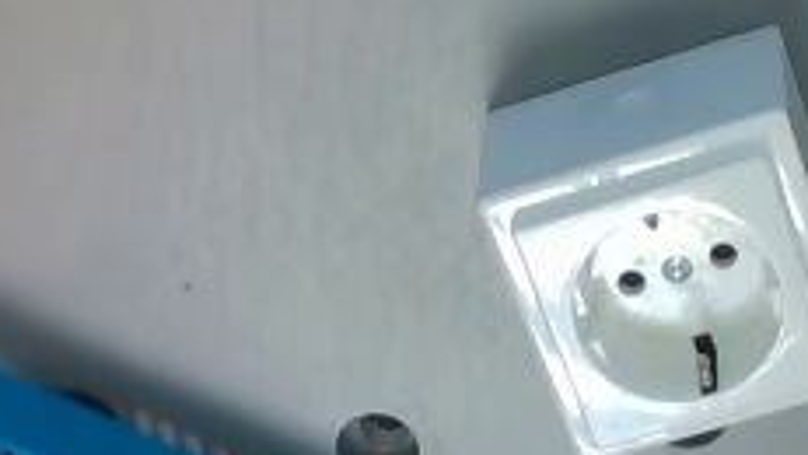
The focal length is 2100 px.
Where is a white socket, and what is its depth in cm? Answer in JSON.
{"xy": [655, 201], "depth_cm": 39.0}
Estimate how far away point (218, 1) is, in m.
0.425
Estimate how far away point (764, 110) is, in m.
0.391
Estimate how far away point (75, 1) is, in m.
0.426
